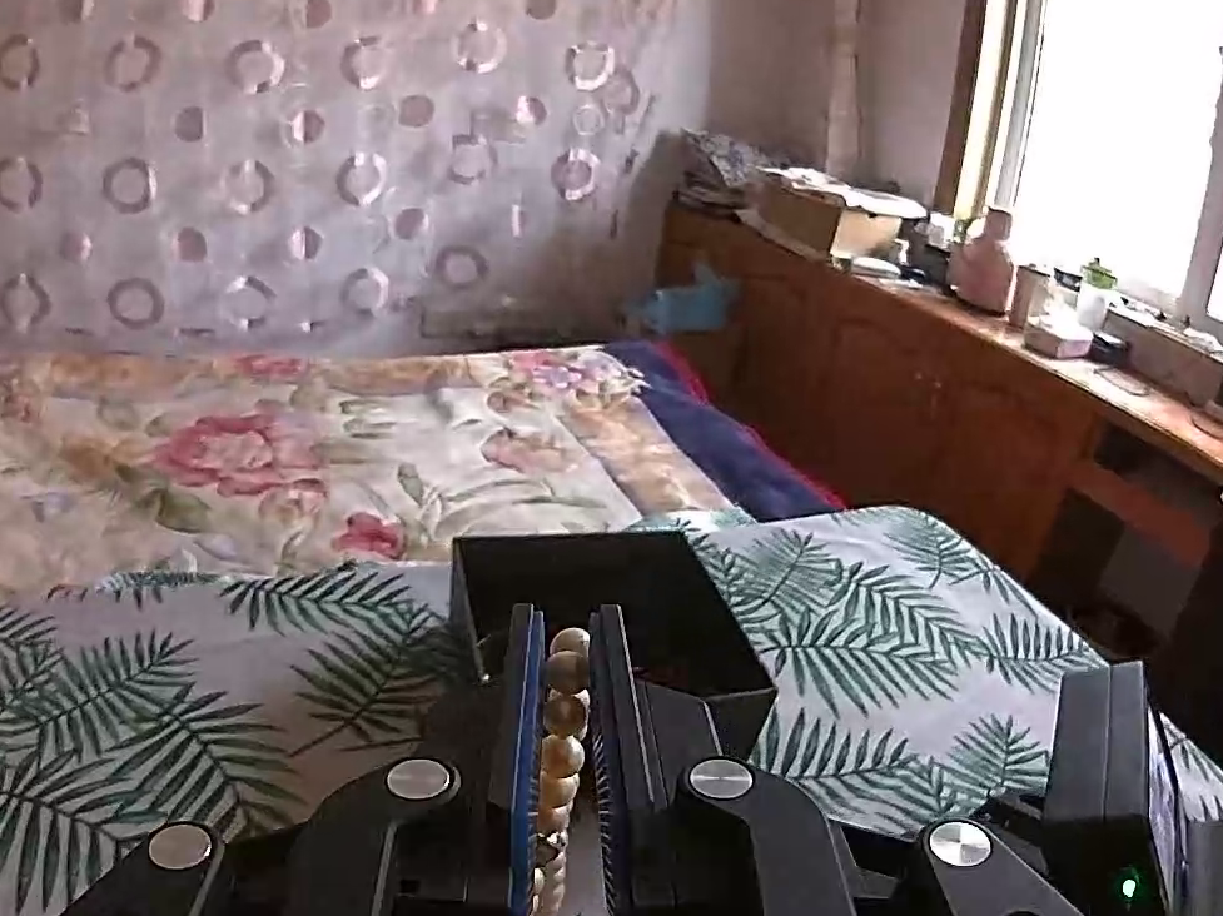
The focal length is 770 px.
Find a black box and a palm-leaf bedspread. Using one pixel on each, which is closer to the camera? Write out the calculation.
Black box: pixel (690, 645), depth ≈ 38.5 cm
Palm-leaf bedspread: pixel (105, 712), depth ≈ 30.3 cm
Comparison: 30.3 < 38.5
Closer: palm-leaf bedspread
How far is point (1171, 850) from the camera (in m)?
0.135
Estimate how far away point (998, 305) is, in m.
1.582
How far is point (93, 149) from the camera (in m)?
1.594
